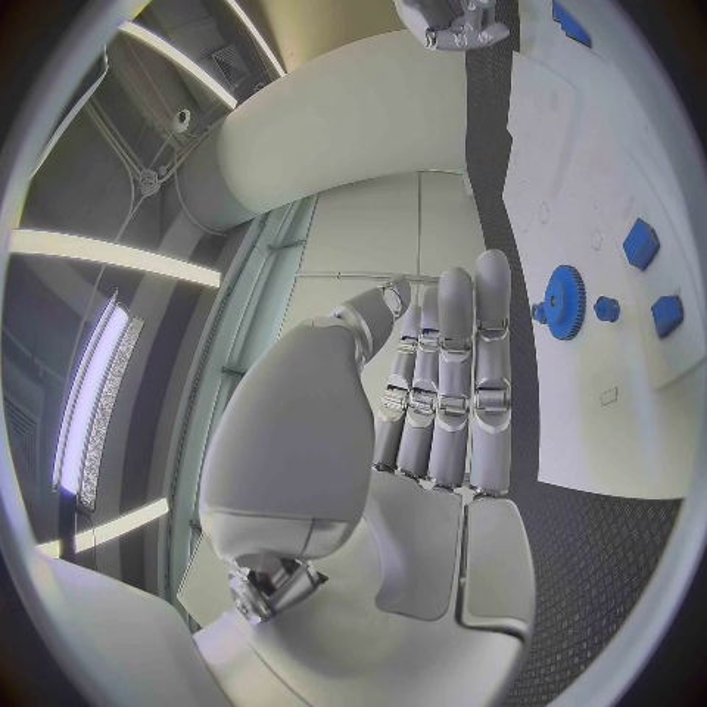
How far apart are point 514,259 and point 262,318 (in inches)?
74.30

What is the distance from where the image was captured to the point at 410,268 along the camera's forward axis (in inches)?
47.44

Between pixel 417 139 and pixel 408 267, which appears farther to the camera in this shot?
pixel 408 267

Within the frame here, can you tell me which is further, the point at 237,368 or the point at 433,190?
the point at 237,368

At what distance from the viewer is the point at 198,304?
1606 millimetres

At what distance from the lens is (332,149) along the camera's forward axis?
0.917 metres

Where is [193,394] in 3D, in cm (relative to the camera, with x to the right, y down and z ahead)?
(-154.4, 29.0, 153.1)

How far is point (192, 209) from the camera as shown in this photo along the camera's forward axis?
1.308 meters

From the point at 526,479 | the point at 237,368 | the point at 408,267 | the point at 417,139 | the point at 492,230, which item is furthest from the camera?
the point at 237,368

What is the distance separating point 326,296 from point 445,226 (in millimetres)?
916

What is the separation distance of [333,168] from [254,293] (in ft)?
4.256

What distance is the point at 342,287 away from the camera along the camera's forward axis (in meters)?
1.328

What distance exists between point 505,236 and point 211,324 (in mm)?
2046

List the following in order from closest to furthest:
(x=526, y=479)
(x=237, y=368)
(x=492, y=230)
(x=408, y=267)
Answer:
1. (x=526, y=479)
2. (x=492, y=230)
3. (x=408, y=267)
4. (x=237, y=368)

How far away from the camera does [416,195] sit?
131.1 cm

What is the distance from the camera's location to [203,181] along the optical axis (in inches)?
43.42

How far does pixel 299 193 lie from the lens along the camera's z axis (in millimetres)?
1212

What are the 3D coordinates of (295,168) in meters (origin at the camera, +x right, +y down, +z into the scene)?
(-0.391, -0.965, 1.046)

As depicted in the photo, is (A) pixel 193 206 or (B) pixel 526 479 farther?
(A) pixel 193 206

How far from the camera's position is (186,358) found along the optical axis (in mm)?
1477

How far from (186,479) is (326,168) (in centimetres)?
247.3

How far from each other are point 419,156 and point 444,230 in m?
0.451

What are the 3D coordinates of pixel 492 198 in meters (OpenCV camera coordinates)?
(0.290, -0.269, 0.318)
